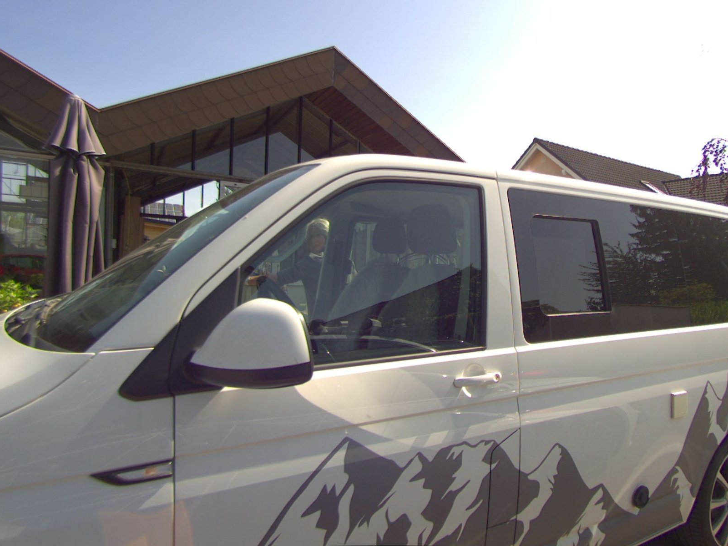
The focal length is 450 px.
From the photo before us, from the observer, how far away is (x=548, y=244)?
1.72 meters

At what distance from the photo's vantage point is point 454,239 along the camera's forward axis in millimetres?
1643

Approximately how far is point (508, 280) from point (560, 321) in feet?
1.43

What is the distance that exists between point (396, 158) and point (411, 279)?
68cm

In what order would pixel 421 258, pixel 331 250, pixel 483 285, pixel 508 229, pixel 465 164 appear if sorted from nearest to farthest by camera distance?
pixel 483 285 → pixel 465 164 → pixel 508 229 → pixel 421 258 → pixel 331 250

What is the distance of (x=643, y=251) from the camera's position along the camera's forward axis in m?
2.20

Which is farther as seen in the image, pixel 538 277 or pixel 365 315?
pixel 365 315

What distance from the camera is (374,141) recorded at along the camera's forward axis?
4.80ft

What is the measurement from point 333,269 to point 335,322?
0.34 m

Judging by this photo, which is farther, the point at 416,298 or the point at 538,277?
the point at 416,298

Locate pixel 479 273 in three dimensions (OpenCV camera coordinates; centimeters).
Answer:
(38, 0, 146)

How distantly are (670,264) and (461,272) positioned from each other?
122 cm

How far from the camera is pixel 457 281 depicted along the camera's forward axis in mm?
1603

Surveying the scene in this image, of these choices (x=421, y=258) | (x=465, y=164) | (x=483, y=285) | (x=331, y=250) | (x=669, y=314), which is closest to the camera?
(x=483, y=285)

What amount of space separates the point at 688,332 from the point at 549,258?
93 centimetres

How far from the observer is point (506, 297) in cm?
142

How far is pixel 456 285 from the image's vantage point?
1.60 metres

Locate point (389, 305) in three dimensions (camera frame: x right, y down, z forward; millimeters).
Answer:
(118, 142, 2059)

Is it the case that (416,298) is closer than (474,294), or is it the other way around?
(474,294)

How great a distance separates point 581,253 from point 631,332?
0.53 meters

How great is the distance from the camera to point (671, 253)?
225 cm

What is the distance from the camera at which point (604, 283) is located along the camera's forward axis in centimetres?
192

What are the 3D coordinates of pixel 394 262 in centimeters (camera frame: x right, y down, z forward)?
(11, -4, 165)
